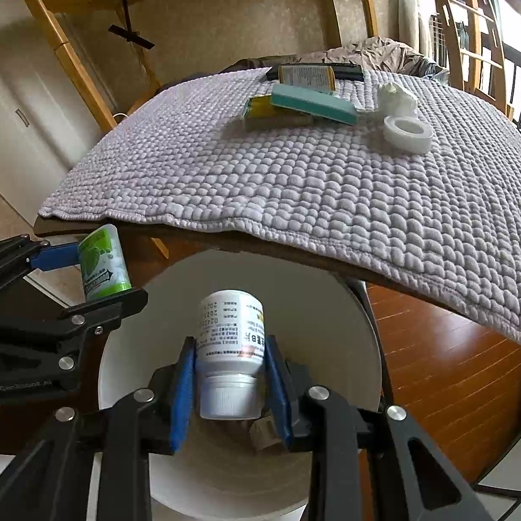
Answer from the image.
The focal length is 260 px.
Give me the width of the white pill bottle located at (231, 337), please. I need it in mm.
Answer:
29 mm
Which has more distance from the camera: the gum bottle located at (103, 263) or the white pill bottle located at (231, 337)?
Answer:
the gum bottle
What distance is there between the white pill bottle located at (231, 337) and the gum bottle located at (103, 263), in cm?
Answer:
10.5 cm
